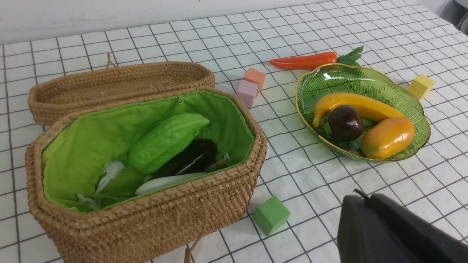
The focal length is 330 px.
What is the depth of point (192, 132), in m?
0.45
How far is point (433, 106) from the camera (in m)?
0.71
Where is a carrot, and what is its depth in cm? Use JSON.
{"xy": [309, 62], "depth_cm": 71.5}
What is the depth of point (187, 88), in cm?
47.8
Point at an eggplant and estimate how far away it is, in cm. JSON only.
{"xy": [195, 158], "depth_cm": 47.4}
